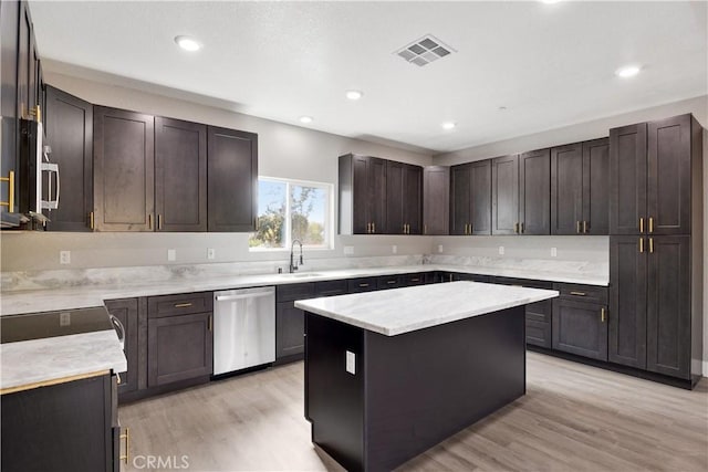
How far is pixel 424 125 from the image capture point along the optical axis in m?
4.71

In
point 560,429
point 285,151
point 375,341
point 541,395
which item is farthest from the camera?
point 285,151

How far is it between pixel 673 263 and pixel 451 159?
11.2 feet

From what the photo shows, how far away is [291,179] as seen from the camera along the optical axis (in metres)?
4.64

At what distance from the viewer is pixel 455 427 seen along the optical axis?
254 cm

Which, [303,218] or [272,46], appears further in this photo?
[303,218]

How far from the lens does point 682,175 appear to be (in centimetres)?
333

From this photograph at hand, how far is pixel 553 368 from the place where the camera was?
3836mm

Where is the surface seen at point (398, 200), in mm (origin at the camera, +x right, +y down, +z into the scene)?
(657, -519, 5391)

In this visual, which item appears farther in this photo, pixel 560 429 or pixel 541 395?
pixel 541 395

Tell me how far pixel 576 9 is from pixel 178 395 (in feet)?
13.4

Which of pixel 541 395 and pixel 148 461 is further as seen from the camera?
pixel 541 395

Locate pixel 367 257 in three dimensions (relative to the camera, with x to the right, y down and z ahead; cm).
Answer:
(20, 31, 545)

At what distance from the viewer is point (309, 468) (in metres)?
2.18

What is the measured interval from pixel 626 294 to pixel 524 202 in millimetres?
1568

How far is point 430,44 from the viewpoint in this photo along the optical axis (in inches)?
105

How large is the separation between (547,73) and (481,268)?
2968 mm

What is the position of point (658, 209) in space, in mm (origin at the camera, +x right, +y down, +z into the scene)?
(2857, -249, 3445)

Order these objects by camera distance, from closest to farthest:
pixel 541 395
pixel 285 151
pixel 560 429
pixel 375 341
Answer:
pixel 375 341 < pixel 560 429 < pixel 541 395 < pixel 285 151

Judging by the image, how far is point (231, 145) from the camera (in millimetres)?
3752

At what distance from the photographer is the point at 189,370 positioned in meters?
3.25

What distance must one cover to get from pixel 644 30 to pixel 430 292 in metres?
2.31

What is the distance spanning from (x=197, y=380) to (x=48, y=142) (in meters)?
2.24
